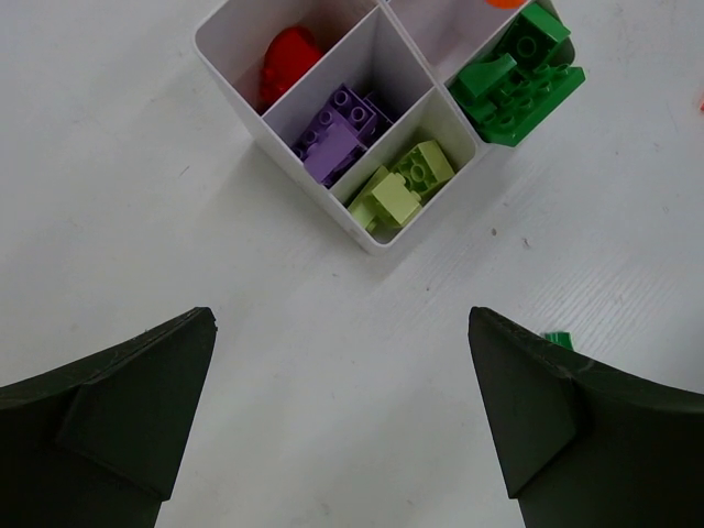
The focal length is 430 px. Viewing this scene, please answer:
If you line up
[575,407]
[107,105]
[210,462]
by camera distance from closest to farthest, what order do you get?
[575,407], [210,462], [107,105]

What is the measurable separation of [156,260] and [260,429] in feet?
0.508

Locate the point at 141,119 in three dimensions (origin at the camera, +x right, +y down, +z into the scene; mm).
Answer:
(-174, -123, 347)

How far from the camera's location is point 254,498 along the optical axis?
324 mm

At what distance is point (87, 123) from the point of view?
1.134 ft

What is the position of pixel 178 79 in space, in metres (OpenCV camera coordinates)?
(-0.145, -0.156, 0.350)

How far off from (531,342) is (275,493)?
0.285 metres

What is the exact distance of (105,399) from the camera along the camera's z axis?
0.087 meters

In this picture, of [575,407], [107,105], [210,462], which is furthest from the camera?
[107,105]

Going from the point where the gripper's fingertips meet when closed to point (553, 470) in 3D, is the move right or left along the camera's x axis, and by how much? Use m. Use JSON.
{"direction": "right", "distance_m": 0.047}

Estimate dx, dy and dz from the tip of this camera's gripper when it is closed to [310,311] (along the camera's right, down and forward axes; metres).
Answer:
(-0.029, 0.016, 0.188)

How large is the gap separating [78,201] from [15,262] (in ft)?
0.221

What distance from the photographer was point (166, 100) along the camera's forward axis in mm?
349

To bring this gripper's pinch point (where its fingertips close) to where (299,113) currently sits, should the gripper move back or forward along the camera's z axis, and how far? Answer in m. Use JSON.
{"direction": "forward", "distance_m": 0.115}

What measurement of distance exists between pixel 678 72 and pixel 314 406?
40.8 cm

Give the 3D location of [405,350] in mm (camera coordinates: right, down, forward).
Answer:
(39, 63, 336)

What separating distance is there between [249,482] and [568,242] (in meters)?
0.313

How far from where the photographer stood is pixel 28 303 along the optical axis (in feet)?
1.094

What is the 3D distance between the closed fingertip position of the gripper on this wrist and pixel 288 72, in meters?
0.187

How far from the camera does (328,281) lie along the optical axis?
1.113 ft

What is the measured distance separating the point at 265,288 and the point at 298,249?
0.040 metres

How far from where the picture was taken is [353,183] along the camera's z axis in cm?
28.4

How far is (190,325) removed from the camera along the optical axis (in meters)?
0.133

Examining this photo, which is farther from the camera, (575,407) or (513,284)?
(513,284)

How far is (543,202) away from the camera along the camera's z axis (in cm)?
34.8

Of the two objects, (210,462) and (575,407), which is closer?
(575,407)
